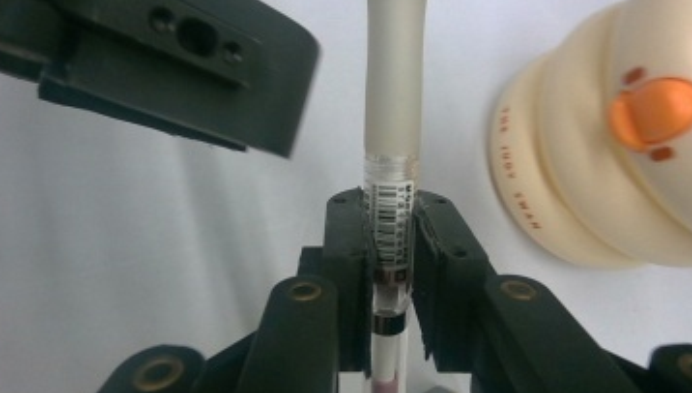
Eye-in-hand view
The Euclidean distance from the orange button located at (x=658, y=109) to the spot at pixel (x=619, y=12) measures 4 cm.
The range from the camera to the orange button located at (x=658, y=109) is 11 cm.
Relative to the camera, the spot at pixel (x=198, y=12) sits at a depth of 6 cm.
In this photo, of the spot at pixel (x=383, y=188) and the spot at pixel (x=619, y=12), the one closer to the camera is the spot at pixel (x=383, y=188).
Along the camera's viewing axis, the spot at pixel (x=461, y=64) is 20 cm out.
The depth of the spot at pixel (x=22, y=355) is 14 cm.
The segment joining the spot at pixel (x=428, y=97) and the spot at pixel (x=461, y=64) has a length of 3 cm.
